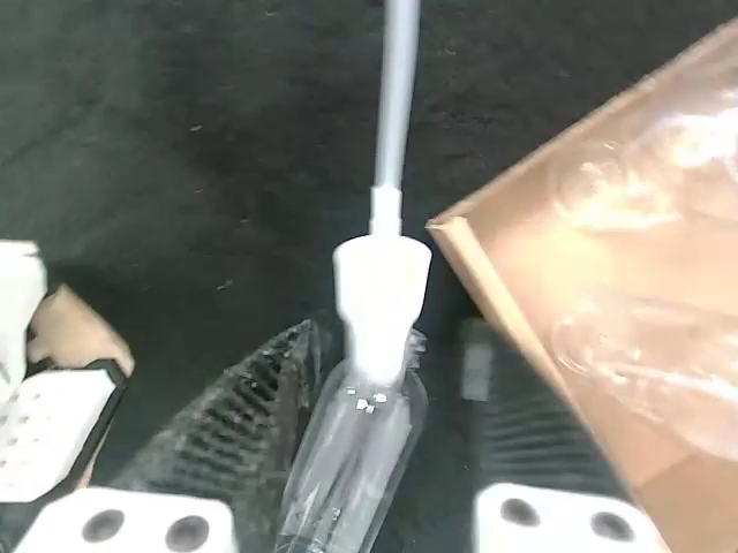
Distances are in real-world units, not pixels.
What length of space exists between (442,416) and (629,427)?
0.081m

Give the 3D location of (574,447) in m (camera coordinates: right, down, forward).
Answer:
(0.037, 0.031, 0.091)

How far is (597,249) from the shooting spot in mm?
224

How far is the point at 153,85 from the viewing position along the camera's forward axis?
0.706 ft

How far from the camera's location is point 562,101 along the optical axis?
0.217 metres

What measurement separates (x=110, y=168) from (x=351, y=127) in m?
0.102

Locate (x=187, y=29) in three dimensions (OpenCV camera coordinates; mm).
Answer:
(-71, -98, 213)

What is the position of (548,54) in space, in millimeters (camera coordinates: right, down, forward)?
(76, -89, 215)

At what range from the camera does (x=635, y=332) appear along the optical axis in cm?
22.7

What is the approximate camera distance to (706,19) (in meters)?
0.214

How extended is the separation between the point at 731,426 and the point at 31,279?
0.984 ft

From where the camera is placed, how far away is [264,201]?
22.1cm

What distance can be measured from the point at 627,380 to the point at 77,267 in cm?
24.1

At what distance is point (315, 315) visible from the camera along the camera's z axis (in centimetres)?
22.7

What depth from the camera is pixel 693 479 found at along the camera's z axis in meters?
0.220

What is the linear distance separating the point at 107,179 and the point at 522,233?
0.176 meters

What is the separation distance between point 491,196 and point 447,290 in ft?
0.145

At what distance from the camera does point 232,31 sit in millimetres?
213
